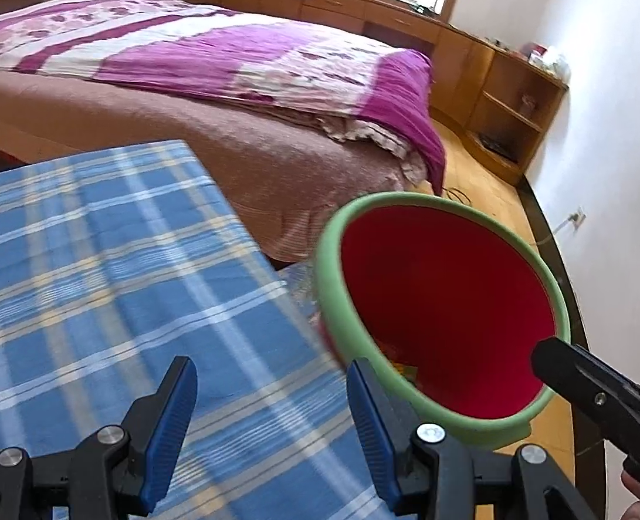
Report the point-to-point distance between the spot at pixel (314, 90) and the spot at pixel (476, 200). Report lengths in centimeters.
138 cm
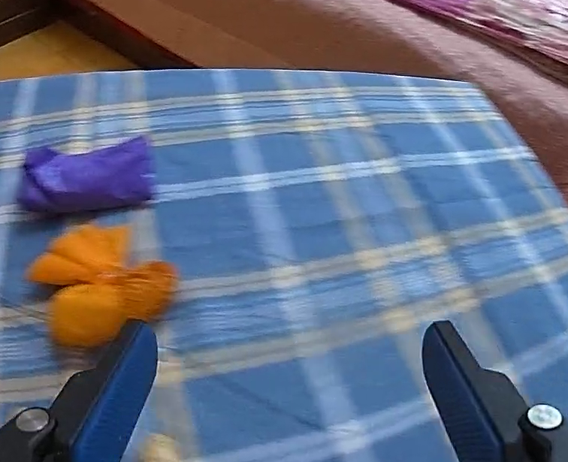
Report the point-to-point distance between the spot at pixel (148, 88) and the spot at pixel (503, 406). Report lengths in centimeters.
31 cm
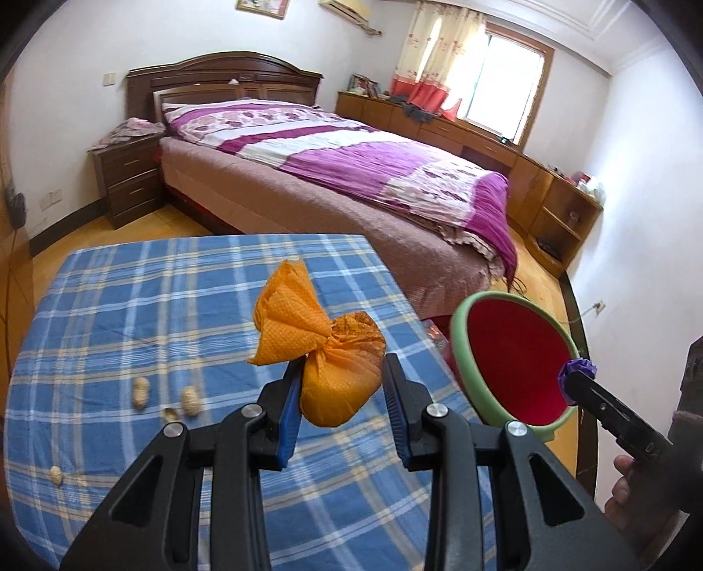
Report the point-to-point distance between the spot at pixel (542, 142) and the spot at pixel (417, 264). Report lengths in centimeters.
299 cm
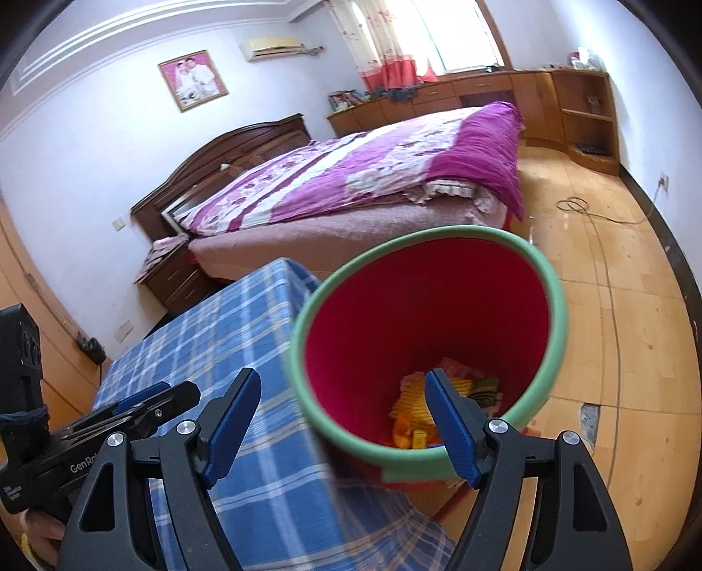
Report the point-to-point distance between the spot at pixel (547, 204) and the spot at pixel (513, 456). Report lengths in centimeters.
166 cm
